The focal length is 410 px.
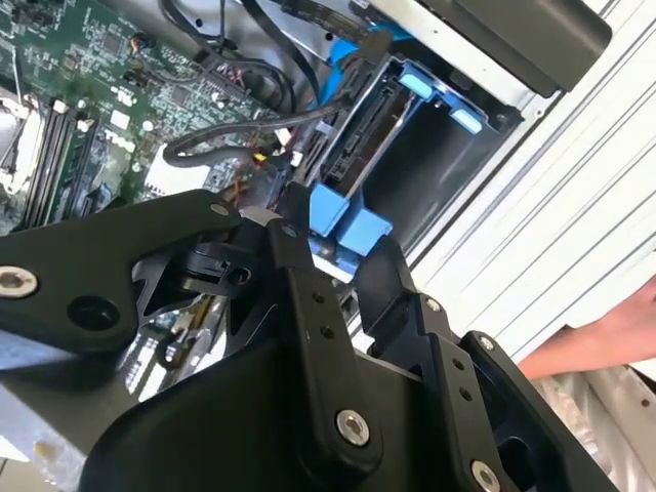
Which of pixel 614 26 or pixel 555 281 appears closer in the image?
pixel 614 26

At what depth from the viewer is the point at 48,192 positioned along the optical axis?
358mm

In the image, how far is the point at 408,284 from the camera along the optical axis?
0.128 metres

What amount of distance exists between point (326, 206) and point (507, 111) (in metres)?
0.103

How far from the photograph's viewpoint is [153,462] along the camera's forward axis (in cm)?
5.4

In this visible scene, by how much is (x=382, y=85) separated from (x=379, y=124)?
0.019m

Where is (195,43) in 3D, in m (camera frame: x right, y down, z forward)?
(-0.105, -0.160, 0.322)

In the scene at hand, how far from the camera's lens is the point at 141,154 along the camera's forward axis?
357 mm

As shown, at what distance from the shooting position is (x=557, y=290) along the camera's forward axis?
42.6cm

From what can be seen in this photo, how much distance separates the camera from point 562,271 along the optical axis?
413mm

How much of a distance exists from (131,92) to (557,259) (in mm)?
424

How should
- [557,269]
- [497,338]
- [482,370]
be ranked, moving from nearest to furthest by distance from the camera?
[482,370] → [557,269] → [497,338]

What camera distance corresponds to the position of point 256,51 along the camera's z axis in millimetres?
325

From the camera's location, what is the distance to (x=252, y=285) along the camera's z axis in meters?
0.109

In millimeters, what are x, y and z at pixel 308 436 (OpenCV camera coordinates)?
(-3, 30, 63)

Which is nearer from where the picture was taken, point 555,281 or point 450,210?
point 450,210

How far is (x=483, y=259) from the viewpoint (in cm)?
41.0

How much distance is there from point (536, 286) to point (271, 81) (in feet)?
1.091

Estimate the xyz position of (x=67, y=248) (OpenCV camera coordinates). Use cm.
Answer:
(-4.7, 0.1, 7.2)

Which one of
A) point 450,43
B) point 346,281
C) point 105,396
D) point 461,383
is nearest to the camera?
point 105,396

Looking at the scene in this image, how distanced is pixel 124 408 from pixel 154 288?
3.1 cm

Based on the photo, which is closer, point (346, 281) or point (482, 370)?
point (482, 370)

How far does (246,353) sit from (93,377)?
0.084 feet
